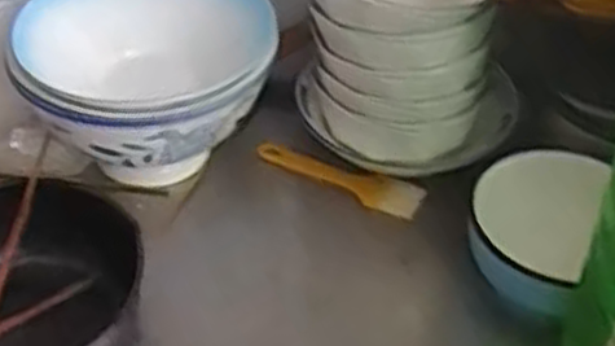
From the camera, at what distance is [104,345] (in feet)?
2.230

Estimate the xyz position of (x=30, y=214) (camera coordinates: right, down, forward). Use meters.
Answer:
(-0.220, 0.033, 0.764)

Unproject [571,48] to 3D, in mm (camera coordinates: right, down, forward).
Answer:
(224, -107, 859)

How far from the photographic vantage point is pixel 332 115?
0.881 metres

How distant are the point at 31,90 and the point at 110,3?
0.512 ft

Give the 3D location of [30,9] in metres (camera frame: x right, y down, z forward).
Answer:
(-0.250, -0.147, 0.861)

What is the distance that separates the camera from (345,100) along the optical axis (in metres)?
0.837

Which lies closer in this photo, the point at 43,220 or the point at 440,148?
the point at 43,220

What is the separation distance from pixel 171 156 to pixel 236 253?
102 millimetres

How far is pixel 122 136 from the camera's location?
0.765m

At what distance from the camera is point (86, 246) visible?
79.9cm

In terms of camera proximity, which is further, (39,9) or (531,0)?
(39,9)

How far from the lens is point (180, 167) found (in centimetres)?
86.8

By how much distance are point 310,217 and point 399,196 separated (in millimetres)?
79

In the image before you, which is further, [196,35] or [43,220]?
[196,35]

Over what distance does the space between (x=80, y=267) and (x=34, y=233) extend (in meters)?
0.050

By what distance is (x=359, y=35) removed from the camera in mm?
800

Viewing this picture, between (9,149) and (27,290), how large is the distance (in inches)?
5.18

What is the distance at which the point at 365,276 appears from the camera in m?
0.826

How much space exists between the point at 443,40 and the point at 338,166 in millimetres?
169

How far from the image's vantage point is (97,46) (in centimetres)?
87.6
